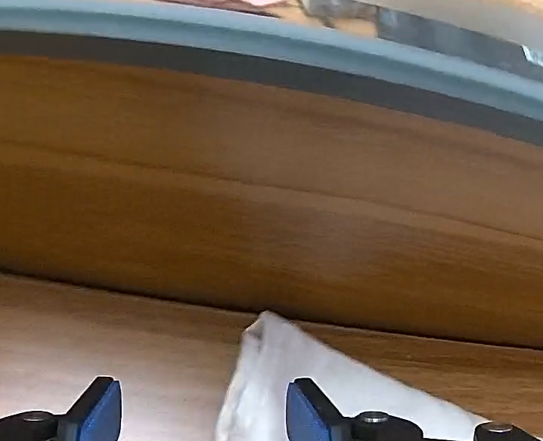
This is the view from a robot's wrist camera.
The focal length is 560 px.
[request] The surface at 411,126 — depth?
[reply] The surface at 411,126 sits about 0.145m away.
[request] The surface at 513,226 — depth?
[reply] The surface at 513,226 sits about 0.173m away.
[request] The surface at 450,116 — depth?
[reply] The surface at 450,116 sits about 0.141m away.
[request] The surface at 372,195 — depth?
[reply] The surface at 372,195 sits about 0.168m away.
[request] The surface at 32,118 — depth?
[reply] The surface at 32,118 sits about 0.149m away.
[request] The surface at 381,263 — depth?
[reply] The surface at 381,263 sits about 0.197m away.
